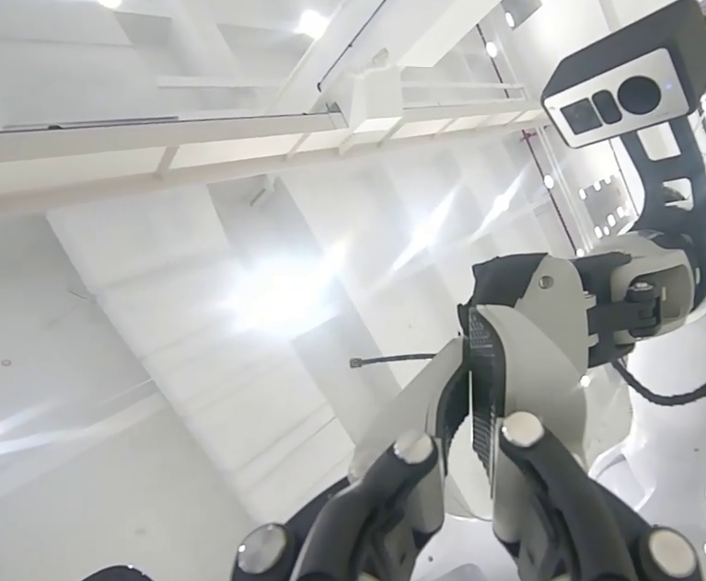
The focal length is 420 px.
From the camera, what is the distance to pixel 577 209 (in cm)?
652.7

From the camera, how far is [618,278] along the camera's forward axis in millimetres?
156

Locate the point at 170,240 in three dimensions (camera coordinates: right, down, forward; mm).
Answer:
(-1687, -458, 4855)

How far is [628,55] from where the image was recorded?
0.155 m

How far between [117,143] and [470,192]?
437.0 cm

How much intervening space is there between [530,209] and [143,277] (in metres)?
5.546

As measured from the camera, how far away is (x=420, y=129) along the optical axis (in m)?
6.167

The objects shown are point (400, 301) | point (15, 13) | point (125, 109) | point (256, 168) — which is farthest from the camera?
point (400, 301)

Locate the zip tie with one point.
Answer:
(391, 358)

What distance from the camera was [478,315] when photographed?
4.24 inches

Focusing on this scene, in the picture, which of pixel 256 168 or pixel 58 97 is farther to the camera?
pixel 256 168

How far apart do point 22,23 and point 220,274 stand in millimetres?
2212

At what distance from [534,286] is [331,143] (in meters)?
5.862

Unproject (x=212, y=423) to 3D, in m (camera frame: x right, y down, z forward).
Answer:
(-1.395, 1.445, 4.830)

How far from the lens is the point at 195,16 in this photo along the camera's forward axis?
4.525 metres

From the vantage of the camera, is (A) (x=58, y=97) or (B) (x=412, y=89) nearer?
(A) (x=58, y=97)

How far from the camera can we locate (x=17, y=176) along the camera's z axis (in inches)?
155.58

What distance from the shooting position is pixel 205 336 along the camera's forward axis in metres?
4.882
